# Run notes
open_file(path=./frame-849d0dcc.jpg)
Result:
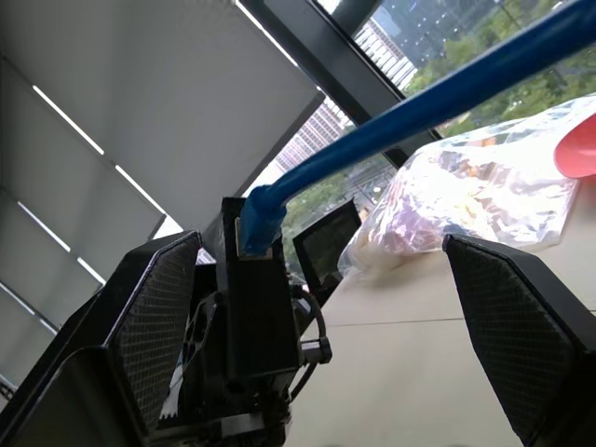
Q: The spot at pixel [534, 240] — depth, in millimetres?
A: Around 376 mm.
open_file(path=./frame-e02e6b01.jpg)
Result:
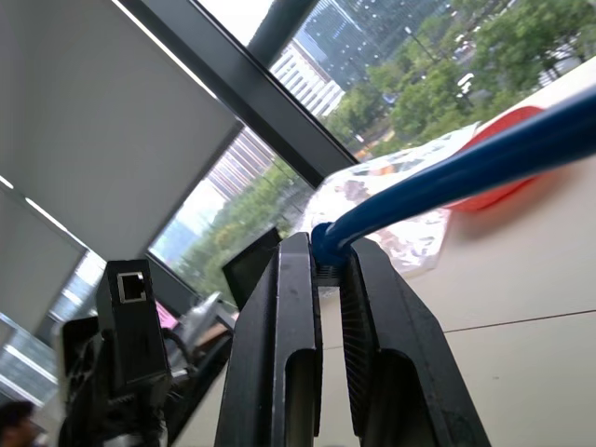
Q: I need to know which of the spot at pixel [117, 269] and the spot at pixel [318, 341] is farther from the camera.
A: Farther: the spot at pixel [117, 269]
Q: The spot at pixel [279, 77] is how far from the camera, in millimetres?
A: Somewhere near 1213 mm.
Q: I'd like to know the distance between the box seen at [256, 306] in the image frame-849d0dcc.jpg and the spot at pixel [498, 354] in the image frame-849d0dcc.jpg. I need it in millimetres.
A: 75 mm
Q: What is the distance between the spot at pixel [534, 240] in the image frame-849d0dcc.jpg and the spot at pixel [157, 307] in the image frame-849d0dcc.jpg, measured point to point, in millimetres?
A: Around 410 mm.
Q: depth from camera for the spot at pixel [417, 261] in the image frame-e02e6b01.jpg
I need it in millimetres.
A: Maybe 420 mm.
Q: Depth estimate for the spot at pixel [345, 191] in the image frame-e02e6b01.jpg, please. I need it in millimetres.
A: The spot at pixel [345, 191] in the image frame-e02e6b01.jpg sits about 575 mm away.
